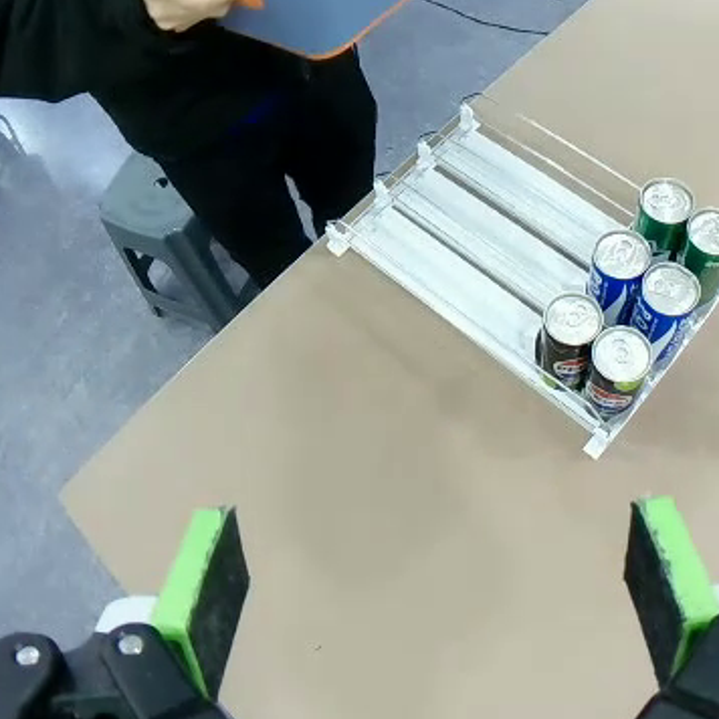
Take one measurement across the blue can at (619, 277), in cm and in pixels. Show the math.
Real size ≈ 4.6 cm
Endpoints: (590, 267), (639, 285)
Apparent size = √((639 - 590)² + (285 - 267)²) = 52 px
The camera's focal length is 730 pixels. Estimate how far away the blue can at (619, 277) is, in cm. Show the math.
Depth = focal length · real size / apparent size = 730 · 4.6 / 52 = 64.6 cm
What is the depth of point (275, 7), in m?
0.586
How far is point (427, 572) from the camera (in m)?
0.643
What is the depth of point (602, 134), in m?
0.860
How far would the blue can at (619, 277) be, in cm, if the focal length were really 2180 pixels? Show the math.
Depth = focal length · real size / apparent size = 2180 · 4.6 / 52 = 192.8 cm
